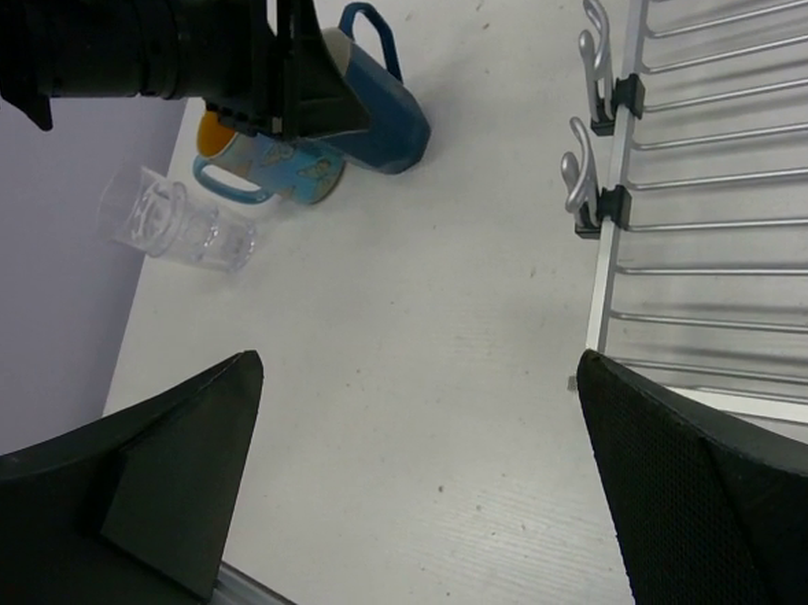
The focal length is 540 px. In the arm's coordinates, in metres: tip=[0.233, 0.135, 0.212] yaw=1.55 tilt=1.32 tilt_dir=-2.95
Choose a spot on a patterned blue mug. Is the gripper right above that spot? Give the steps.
Patterned blue mug: at (268, 166)
Going straight down, the gripper lands at: (652, 418)
Error right in the image ~ -0.274 m
Error up in the image ~ 0.233 m
Image right, in the arm's axes = (cos(yaw), sin(yaw)) = (cos(1.55), sin(1.55)) = (0.021, 1.000)
Image up, in the arm's axes = (-sin(yaw), cos(yaw)) = (-1.000, 0.021)
Move = error right * image right + error up * image up = -0.274 * (0.021, 1.000) + 0.233 * (-1.000, 0.021) = (-0.239, -0.269) m
Goal = tip + move = (0.233, 0.135) + (-0.239, -0.269) = (-0.006, -0.134) m
Distance to move = sqrt((-0.239)**2 + (-0.269)**2) = 0.360 m
Lined up (within 0.02 m)? 0.360 >= 0.02, so no
